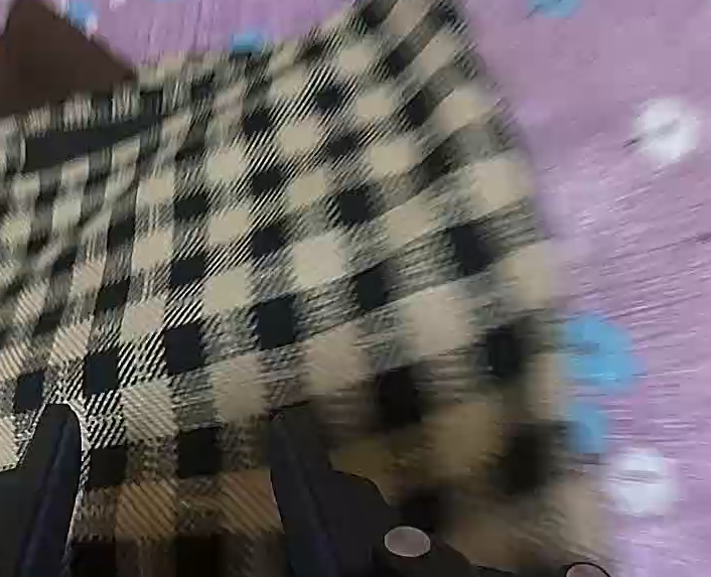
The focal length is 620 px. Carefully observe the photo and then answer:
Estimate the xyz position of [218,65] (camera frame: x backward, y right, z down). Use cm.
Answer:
(-27.5, -6.1, -10.6)

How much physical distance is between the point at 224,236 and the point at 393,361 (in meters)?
0.078

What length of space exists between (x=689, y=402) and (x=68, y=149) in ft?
0.927

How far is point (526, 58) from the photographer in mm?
233

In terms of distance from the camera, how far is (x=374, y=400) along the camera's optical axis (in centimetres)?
15.9

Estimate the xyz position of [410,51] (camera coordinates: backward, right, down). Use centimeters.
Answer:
(-21.8, 2.4, -8.6)

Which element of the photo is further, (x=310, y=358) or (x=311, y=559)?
(x=310, y=358)

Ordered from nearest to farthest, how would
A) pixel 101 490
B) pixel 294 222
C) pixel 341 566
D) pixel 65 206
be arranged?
pixel 341 566 < pixel 101 490 < pixel 294 222 < pixel 65 206

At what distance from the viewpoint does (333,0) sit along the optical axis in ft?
0.948

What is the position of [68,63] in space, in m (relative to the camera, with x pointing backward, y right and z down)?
(-0.324, -0.165, -0.136)

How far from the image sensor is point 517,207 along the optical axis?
6.69 inches

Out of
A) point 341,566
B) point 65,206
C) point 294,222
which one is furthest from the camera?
point 65,206

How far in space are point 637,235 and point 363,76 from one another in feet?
0.379

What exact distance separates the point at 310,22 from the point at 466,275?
17.8cm

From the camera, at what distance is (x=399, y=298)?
0.552 feet

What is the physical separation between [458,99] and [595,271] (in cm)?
7.0

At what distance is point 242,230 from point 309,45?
101 millimetres

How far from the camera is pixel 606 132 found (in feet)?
0.675

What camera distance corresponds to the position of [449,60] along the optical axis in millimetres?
205

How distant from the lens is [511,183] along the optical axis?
6.83 inches

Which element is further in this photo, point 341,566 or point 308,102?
point 308,102

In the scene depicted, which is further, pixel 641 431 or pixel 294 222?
pixel 294 222

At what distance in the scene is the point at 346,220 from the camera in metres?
0.190
